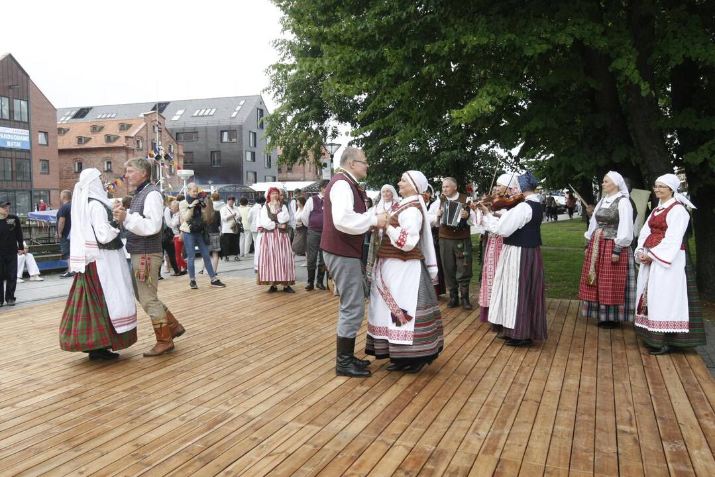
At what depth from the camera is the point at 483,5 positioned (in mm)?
7387

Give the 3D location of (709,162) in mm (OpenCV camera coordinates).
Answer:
(4335, -935, 6863)

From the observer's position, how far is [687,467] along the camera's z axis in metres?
3.06

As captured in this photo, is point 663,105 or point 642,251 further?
point 663,105

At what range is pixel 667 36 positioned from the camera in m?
6.67

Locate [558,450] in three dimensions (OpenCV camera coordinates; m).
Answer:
(1.18, 1.24, 3.26)

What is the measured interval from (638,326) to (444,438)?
309 cm

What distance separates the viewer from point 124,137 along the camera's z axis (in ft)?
156

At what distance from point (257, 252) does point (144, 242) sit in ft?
13.4

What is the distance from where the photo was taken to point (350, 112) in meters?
17.7

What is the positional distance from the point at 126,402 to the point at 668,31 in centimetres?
715

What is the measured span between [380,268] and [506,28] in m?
3.86

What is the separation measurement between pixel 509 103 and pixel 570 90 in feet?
2.99

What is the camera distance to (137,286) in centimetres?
529

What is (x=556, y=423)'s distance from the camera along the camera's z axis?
12.0 feet

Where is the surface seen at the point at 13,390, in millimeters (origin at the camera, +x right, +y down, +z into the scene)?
(-2708, 1198, 4387)

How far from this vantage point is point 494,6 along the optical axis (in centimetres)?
721

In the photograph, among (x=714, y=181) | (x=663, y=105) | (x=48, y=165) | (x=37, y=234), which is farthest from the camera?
(x=48, y=165)

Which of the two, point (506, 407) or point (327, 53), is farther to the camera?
point (327, 53)

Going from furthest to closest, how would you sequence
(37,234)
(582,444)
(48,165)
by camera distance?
(48,165)
(37,234)
(582,444)

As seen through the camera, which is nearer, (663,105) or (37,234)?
(663,105)

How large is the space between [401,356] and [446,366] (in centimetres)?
60

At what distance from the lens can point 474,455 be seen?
10.5 ft
